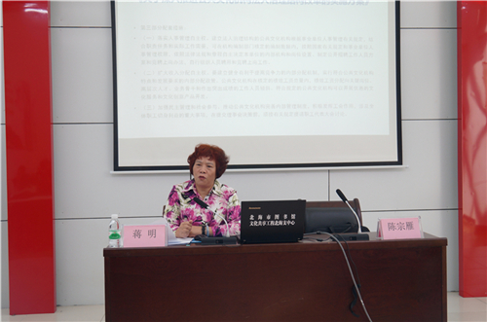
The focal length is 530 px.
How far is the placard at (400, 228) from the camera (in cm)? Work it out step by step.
Endpoints: (377, 229), (421, 227)
Physical size: about 23.6 cm
Size in pixels = sqrt((421 - 377)^2 + (229 - 227)^2) = 44 px
Distance = focal length * physical size / size in pixels = 530 * 23.6 / 44 = 284.3 cm
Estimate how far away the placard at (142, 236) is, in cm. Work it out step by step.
Endpoints: (123, 236), (167, 235)
Physical size: about 22.6 cm
Size in pixels = sqrt((167 - 123)^2 + (236 - 235)^2) = 44 px
Distance = focal length * physical size / size in pixels = 530 * 22.6 / 44 = 272.2 cm
